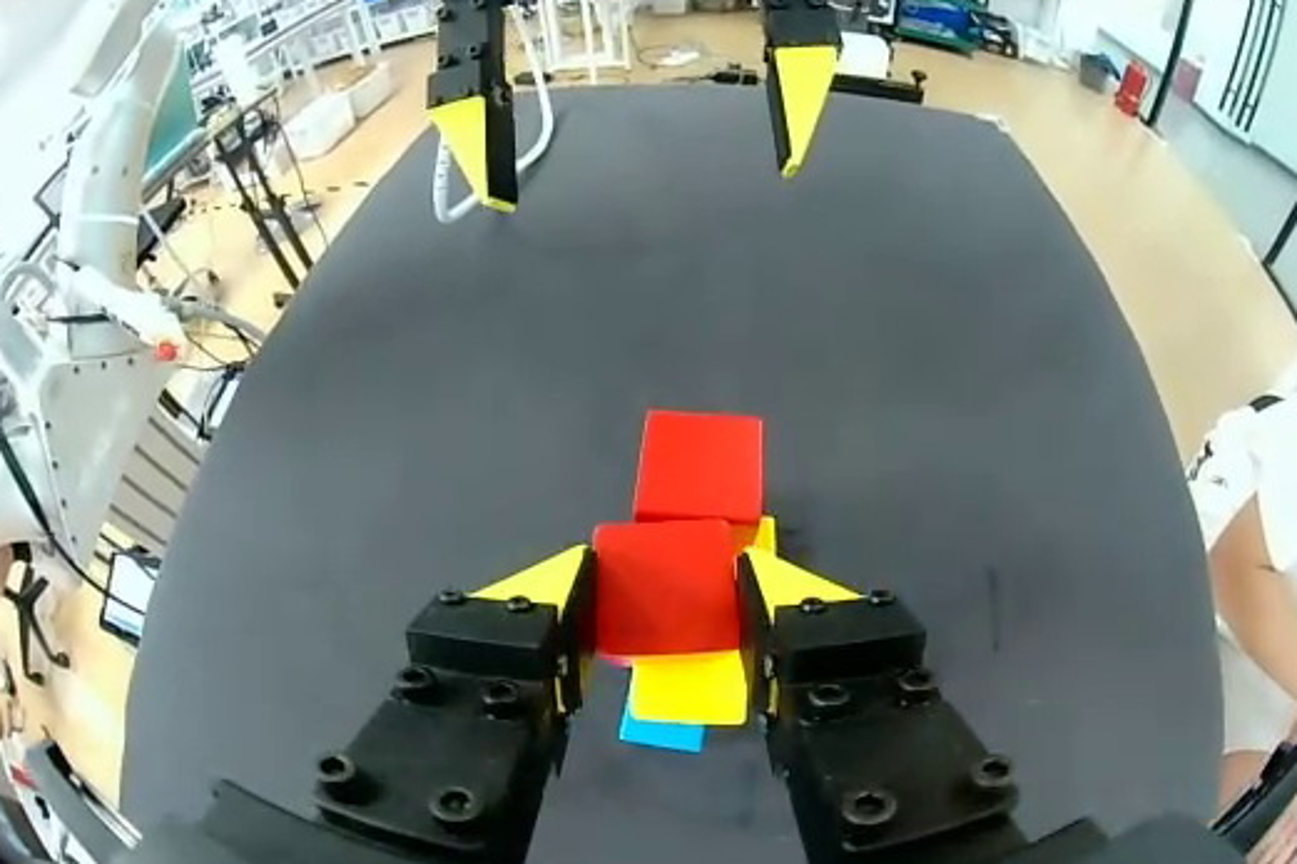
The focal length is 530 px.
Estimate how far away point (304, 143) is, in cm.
207.3
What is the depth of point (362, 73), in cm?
236.8
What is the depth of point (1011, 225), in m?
0.38
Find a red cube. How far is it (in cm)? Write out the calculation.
Location: (700, 469)
Opposite edges: (641, 466), (763, 466)
Apparent size = 763 - 641 = 122 px
Actual size ≈ 2.9 cm
Depth = focal length × actual size / apparent size = 530 × 2.9 / 122 = 12.6 cm
